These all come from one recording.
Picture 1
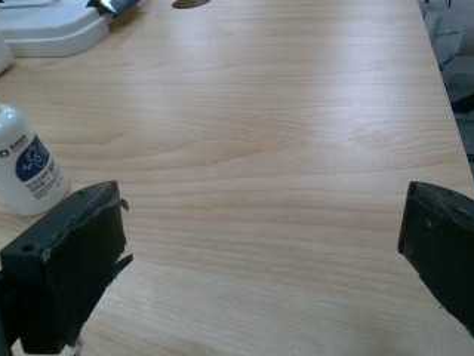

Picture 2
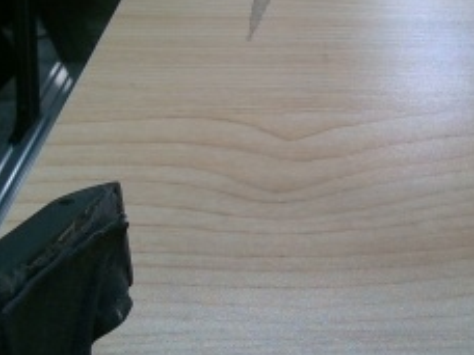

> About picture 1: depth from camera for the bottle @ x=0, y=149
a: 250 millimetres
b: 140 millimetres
b
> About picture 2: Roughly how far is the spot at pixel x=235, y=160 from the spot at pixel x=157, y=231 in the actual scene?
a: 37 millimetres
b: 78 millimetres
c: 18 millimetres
a
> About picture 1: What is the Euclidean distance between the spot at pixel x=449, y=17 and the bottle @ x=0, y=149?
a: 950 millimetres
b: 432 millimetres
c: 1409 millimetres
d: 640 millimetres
c
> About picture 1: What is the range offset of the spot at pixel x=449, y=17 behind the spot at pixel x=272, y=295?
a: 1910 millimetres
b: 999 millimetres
b
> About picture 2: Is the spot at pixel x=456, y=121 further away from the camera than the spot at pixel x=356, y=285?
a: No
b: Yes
b
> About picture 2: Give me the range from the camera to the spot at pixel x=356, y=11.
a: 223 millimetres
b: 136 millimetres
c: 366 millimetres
a
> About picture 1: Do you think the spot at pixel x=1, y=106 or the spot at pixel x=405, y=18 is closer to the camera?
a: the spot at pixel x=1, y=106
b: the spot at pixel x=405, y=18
a
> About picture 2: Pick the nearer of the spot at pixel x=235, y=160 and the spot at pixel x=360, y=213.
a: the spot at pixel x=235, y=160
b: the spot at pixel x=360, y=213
b
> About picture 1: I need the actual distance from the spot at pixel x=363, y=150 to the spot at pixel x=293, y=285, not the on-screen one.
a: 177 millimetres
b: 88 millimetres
b
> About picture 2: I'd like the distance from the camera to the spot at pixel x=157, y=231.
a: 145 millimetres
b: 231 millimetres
a
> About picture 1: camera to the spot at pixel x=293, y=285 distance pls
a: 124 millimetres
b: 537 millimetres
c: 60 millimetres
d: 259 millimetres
a
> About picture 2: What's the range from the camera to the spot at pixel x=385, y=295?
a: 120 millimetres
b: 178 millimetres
a
